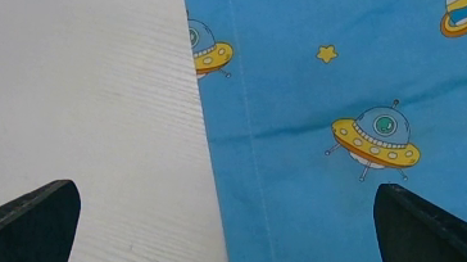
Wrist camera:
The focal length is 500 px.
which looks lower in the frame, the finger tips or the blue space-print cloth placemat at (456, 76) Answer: the finger tips
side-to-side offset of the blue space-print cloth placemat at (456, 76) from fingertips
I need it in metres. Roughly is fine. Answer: 0.14 metres to the right
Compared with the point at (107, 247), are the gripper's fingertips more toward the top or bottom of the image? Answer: top
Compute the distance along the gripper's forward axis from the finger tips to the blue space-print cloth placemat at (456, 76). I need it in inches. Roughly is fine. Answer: 6 inches
